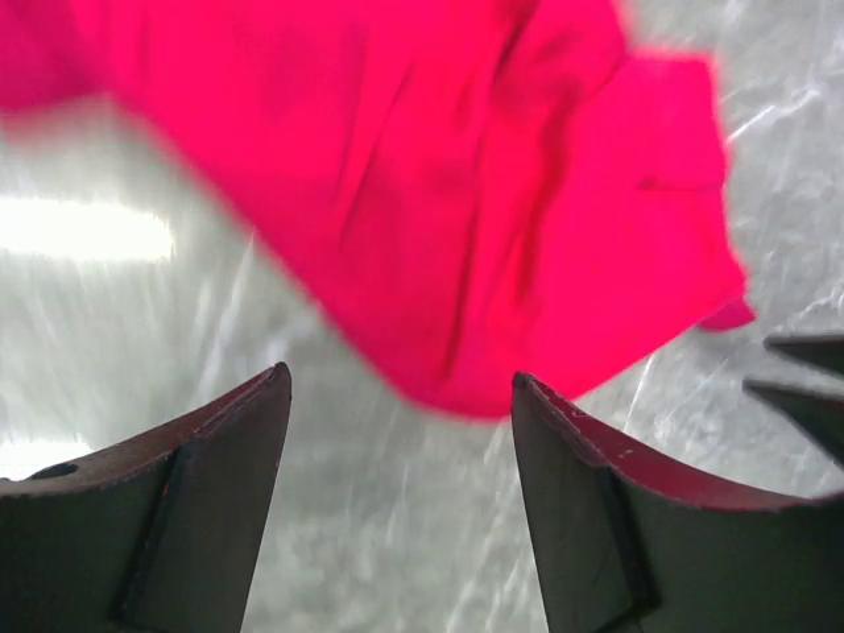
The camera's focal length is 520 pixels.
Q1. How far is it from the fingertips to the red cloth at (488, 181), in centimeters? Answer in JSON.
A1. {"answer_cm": 19.7}

